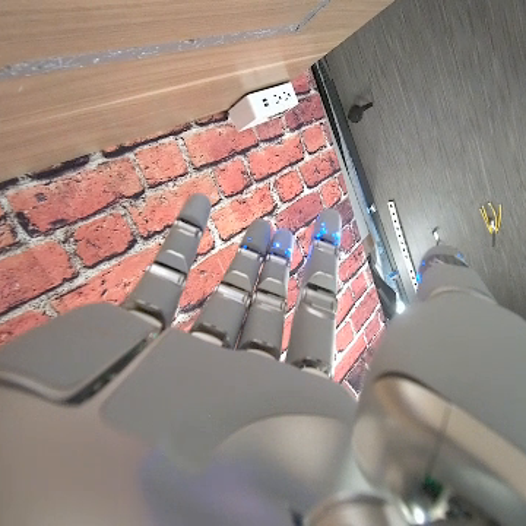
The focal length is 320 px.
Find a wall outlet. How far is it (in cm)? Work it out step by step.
Pixel: (268, 103)
Opposite edges: (228, 120), (294, 91)
Size in the image = sqrt((294 - 228)^2 + (120 - 91)^2) = 72 px
True size: about 15.3 cm
Depth = focal length * true size / size in the image = 320 * 15.3 / 72 = 68.0 cm
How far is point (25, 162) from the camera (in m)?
0.408
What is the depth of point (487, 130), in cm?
153.8
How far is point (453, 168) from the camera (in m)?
1.707
